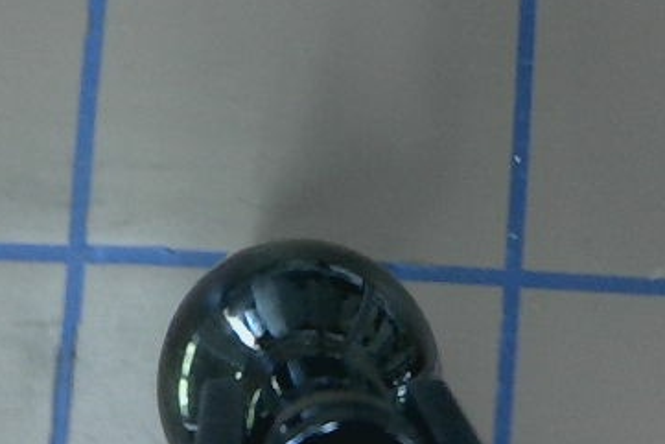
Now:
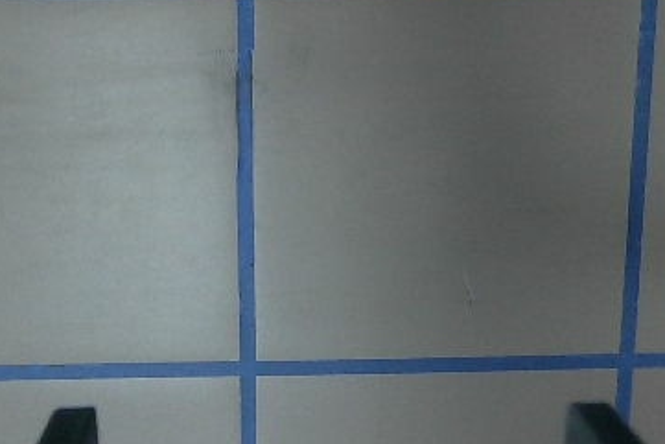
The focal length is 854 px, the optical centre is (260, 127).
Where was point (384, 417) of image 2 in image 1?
out of view
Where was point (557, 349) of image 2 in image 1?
out of view
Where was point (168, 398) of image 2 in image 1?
out of view
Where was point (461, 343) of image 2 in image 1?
out of view
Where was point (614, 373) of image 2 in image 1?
out of view
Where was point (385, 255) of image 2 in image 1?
out of view
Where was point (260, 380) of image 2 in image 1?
out of view
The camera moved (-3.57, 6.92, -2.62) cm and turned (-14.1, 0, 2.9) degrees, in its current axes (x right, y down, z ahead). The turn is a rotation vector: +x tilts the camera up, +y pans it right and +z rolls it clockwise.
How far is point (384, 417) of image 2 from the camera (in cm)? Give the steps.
In image 1: out of view, so can't triangulate
Depth by eye ≈ 54.3 cm
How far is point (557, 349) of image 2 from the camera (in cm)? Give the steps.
In image 1: out of view, so can't triangulate
Depth by eye ≈ 54.0 cm
